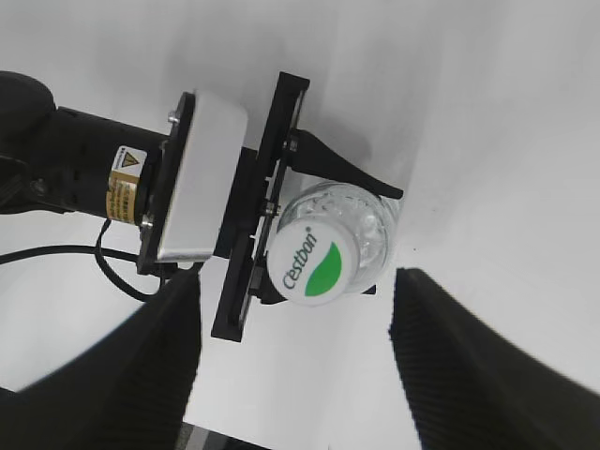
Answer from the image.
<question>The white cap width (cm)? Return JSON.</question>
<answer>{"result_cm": 3.0}</answer>
